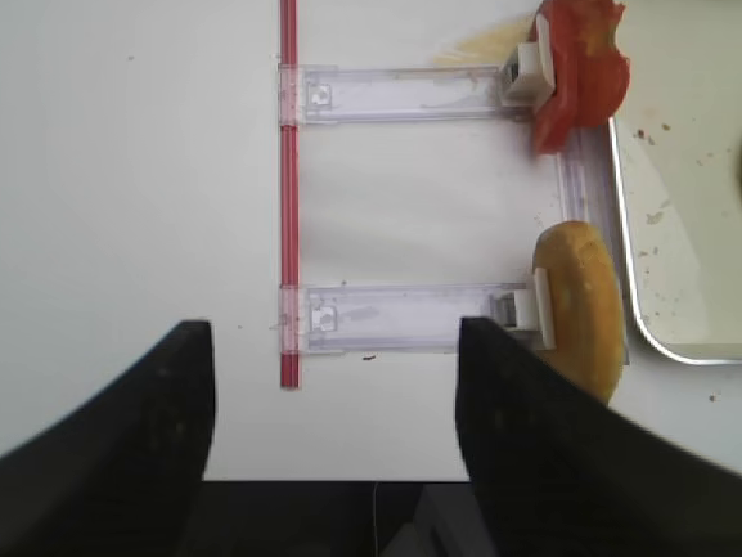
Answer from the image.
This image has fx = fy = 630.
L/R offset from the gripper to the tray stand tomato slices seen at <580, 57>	136 mm to the right
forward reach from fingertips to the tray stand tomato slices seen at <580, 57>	247 mm
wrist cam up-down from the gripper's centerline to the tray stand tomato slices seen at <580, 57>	26 mm up
